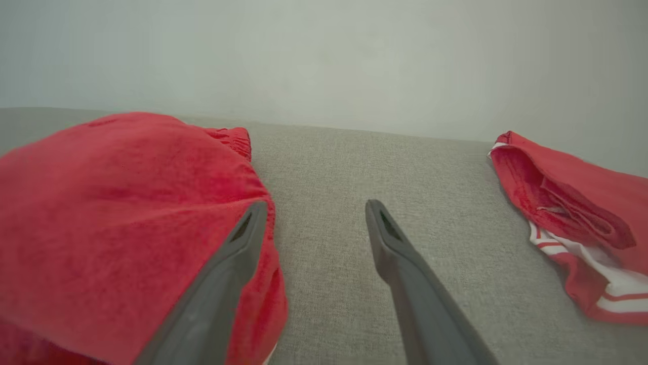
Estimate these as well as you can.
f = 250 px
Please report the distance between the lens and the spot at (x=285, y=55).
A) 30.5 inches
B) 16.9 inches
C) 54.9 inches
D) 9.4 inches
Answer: B
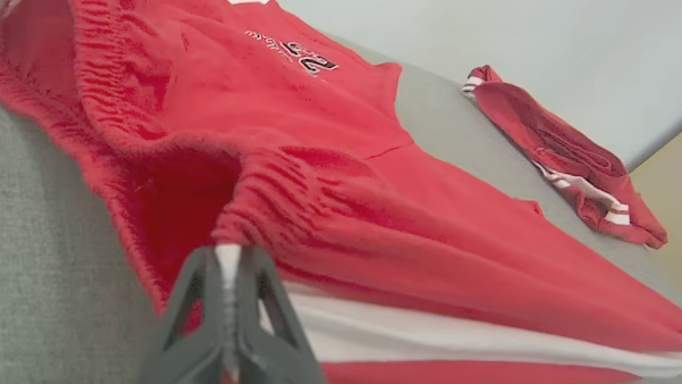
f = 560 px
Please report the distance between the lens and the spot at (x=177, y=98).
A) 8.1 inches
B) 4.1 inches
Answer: A
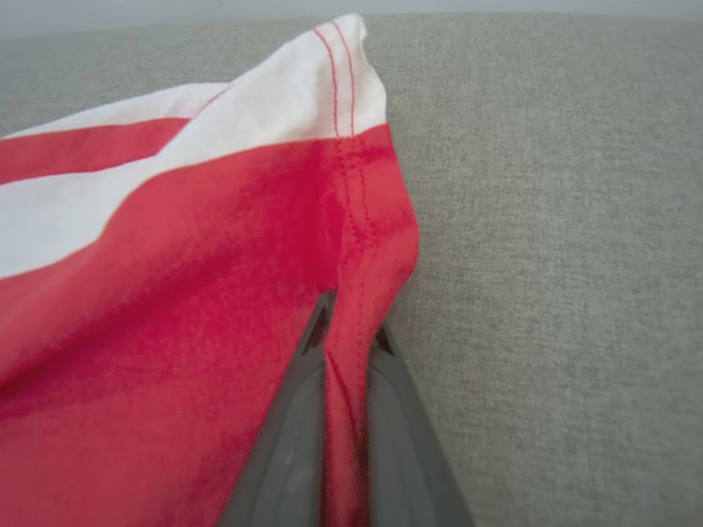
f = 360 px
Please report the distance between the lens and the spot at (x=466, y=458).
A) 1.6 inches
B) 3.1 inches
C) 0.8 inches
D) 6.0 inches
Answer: B
